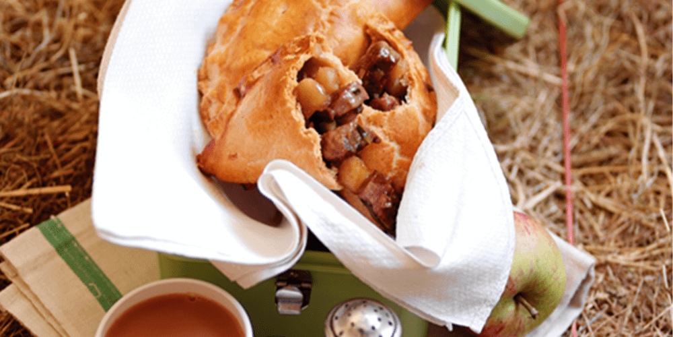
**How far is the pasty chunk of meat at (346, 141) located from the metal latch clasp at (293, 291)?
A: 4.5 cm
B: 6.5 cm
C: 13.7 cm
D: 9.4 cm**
D: 9.4 cm

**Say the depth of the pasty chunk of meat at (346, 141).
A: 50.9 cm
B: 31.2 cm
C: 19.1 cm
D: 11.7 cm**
A: 50.9 cm

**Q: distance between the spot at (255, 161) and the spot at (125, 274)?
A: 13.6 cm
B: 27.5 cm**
A: 13.6 cm

